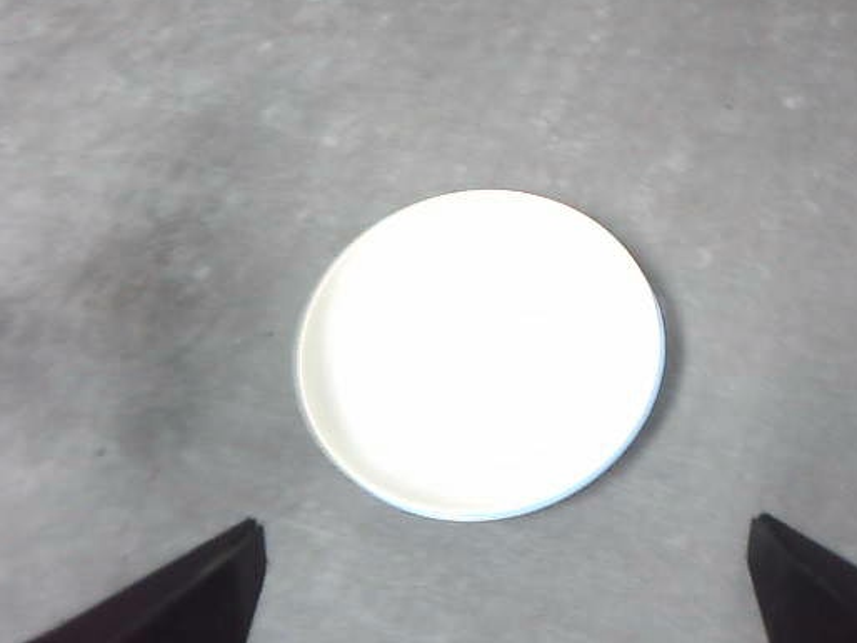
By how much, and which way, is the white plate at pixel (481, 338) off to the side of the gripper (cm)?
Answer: left: 1.6
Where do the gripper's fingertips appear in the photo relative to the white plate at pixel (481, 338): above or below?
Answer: below
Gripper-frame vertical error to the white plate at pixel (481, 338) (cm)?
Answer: down: 7.8
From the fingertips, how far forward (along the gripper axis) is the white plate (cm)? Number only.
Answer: 31.9
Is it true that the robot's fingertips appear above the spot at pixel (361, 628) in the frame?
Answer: yes
